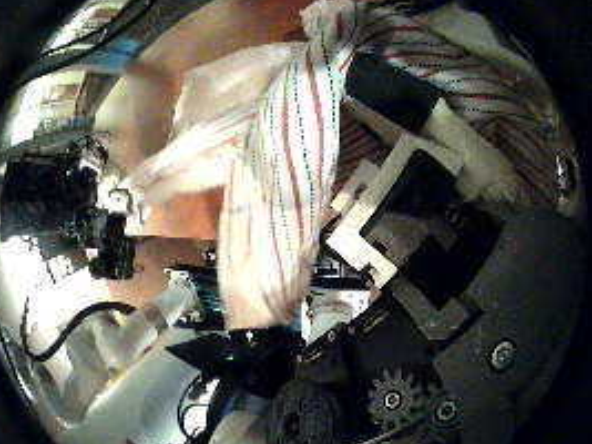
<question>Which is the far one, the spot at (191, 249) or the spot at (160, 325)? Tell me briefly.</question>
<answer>It would be the spot at (191, 249).</answer>
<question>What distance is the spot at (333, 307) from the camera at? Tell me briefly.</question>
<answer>The spot at (333, 307) sits about 311 mm away.</answer>
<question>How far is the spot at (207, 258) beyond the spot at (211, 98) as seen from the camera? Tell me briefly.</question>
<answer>That's about 237 mm.</answer>
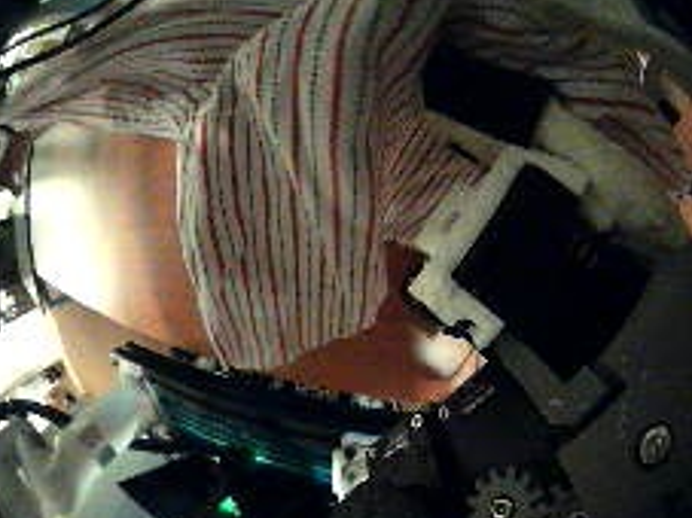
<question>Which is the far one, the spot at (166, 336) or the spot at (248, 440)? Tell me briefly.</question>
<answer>It would be the spot at (248, 440).</answer>
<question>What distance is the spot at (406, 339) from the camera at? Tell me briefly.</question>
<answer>The spot at (406, 339) sits about 115 mm away.</answer>
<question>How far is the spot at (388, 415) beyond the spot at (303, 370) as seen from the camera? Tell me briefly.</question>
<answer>That's about 93 mm.</answer>
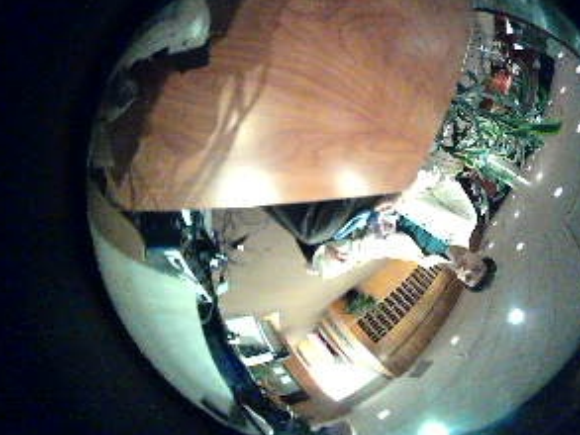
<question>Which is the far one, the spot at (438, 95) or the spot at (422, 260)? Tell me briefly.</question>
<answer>It would be the spot at (422, 260).</answer>
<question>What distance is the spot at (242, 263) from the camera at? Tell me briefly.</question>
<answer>The spot at (242, 263) sits about 1493 mm away.</answer>
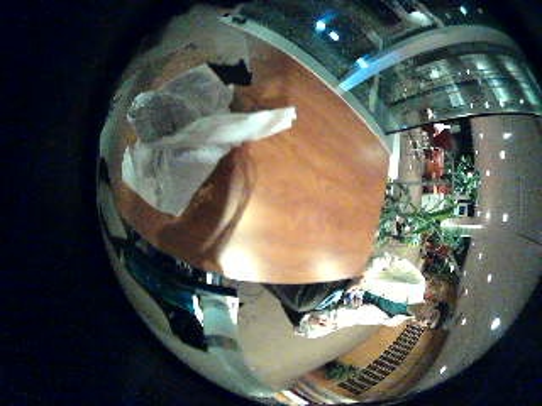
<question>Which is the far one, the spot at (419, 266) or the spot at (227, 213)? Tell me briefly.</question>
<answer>It would be the spot at (419, 266).</answer>
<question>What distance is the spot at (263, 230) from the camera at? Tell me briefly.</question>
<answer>The spot at (263, 230) sits about 255 mm away.</answer>
